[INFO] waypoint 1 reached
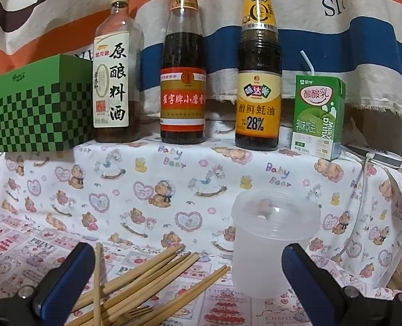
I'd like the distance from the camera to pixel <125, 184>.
~27.8 cm

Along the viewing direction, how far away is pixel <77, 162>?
~27.6 cm

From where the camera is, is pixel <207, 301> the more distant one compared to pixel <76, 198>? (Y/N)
N

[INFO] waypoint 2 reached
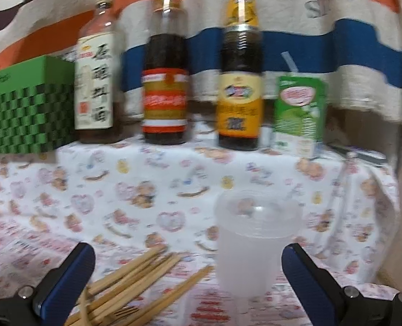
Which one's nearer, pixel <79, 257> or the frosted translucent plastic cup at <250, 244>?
pixel <79, 257>

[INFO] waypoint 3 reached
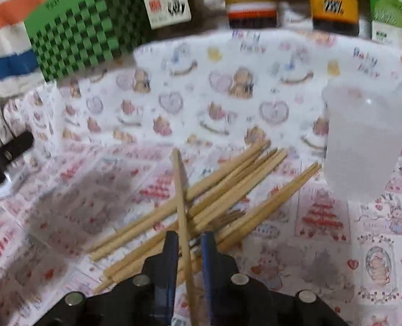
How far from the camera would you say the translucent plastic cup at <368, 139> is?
~13.9 cm

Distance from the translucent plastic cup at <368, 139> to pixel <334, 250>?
~9.2 cm

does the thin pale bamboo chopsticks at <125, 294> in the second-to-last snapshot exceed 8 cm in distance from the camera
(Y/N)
Y

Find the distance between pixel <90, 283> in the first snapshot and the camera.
~20.7 cm

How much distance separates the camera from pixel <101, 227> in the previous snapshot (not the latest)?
~28.7 cm

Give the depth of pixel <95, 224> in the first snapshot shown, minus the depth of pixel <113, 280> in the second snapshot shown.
7.9 cm

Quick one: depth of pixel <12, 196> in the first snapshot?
~30.1 cm

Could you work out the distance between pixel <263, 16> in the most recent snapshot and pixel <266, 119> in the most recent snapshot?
~12.6 cm

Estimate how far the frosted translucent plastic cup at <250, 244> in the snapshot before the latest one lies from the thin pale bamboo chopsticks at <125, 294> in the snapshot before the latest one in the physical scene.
~14.2 cm

